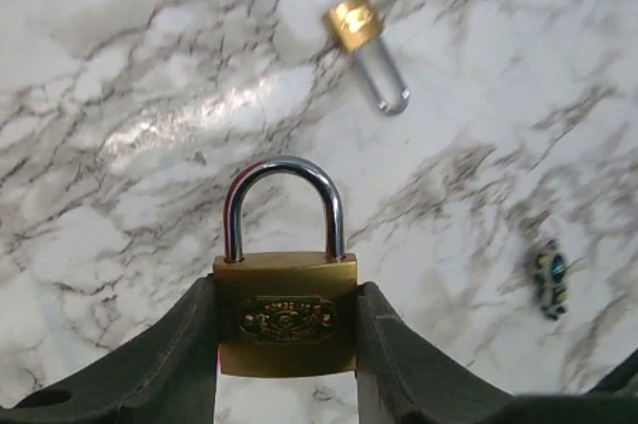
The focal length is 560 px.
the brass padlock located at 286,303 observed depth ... 14.0 cm
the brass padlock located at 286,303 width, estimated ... 3.5 cm
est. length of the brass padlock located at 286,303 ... 5.7 cm
